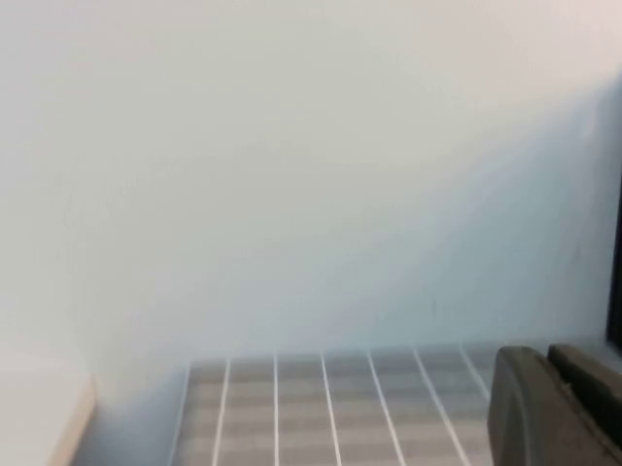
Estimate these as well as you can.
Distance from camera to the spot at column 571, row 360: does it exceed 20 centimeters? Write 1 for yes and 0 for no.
0
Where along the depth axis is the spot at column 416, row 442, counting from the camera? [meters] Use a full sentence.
Relative to the camera, the spot at column 416, row 442 sits at a depth of 0.500 meters.
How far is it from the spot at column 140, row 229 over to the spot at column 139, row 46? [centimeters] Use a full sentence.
The distance separating the spot at column 140, row 229 and the spot at column 139, row 46 is roughly 16.8 centimeters.
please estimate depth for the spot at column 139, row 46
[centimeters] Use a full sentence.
The camera is separated from the spot at column 139, row 46 by 51.7 centimeters.
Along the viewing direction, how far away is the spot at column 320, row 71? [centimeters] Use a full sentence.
In this image, the depth of the spot at column 320, row 71 is roughly 54.0 centimeters.
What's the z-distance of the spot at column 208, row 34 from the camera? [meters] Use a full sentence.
The spot at column 208, row 34 lies at roughly 0.520 meters from the camera.
